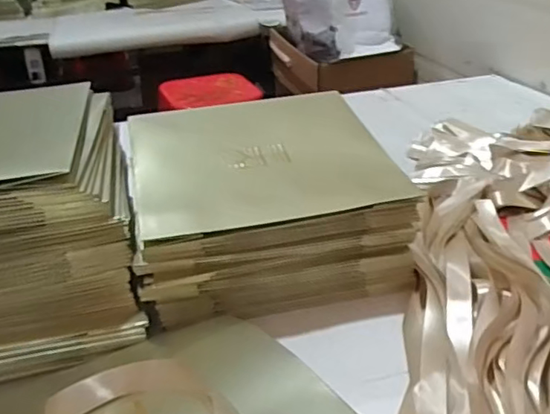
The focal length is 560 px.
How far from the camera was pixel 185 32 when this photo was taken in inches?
85.16

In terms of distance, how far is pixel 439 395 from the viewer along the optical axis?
1.711 ft

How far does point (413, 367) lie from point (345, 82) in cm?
125.1

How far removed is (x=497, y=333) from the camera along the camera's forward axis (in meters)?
0.567

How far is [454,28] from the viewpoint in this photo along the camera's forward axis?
159.2 cm

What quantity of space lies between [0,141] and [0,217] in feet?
1.293

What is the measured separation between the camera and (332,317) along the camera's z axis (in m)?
0.645

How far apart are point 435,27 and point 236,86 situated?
0.640 m

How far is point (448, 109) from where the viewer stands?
4.016ft

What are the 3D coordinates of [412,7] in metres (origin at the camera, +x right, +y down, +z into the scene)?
(0.458, -0.663, 1.843)

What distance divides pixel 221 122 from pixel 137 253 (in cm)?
21.2

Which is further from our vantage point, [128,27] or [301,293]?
[128,27]

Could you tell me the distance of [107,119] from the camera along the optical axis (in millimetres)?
715

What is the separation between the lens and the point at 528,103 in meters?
1.182

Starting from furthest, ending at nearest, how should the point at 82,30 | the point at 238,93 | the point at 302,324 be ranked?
the point at 82,30 > the point at 238,93 > the point at 302,324

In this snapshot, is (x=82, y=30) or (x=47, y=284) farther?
(x=82, y=30)

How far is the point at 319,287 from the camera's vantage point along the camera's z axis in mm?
636

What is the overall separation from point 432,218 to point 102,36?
5.487 ft

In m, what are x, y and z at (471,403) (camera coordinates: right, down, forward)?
(0.177, 0.177, 0.500)

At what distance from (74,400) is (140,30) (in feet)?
6.306

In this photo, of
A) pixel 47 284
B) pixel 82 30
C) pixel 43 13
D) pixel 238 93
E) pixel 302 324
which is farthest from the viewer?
pixel 43 13

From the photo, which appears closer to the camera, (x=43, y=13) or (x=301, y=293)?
(x=301, y=293)

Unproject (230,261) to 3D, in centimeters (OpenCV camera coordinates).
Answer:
(-4.7, 5.8, 59.3)
